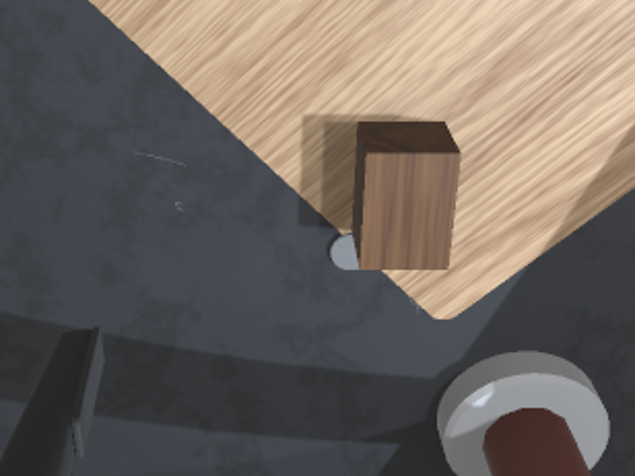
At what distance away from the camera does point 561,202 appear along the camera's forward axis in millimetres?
450

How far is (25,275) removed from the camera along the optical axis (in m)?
0.453

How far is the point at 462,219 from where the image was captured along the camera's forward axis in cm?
45.1

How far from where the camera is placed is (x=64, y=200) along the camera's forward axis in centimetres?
43.1

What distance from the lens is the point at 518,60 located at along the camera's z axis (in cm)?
40.7

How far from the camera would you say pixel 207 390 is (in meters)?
0.501

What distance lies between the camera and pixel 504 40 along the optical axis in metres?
0.402

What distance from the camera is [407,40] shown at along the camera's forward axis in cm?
39.8

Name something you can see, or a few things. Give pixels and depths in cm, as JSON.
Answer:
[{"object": "coin", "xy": [345, 252], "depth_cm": 45.5}, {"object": "block", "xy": [405, 194], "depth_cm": 40.0}]
